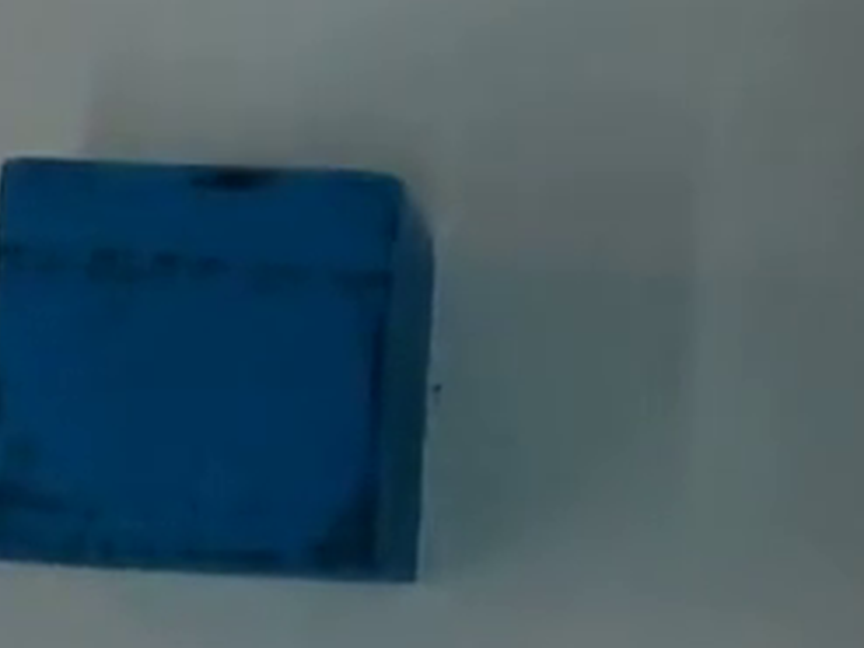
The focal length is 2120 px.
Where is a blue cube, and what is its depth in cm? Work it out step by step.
Location: (211, 334)
Endpoints: (194, 567), (215, 168)
Size in the image = √((215 - 194)² + (567 - 168)²) = 400 px
True size ≈ 4.9 cm
Distance = focal length · true size / size in the image = 2120 · 4.9 / 400 = 26.0 cm
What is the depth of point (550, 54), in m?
0.314
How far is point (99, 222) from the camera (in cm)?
26.4
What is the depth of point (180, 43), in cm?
31.8
